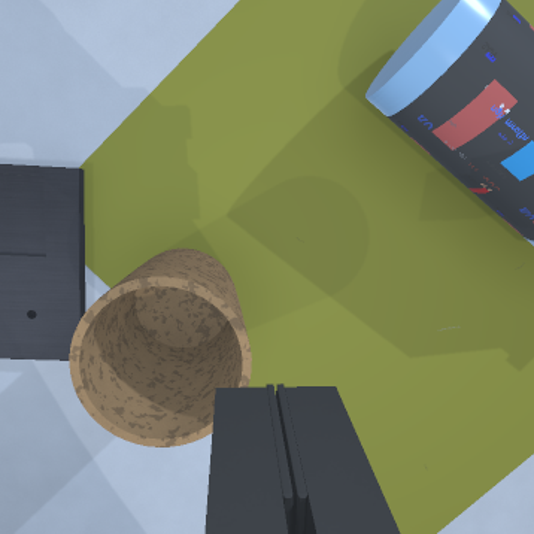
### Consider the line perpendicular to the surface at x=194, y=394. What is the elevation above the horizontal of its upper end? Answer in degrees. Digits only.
0

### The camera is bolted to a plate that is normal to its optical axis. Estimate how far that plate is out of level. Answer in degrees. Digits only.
12

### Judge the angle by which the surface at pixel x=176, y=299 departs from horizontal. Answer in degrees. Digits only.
0

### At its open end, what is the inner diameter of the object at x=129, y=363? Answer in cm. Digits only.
6.2

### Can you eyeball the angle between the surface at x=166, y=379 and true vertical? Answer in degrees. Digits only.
1

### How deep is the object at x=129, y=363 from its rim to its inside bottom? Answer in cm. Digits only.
9.2

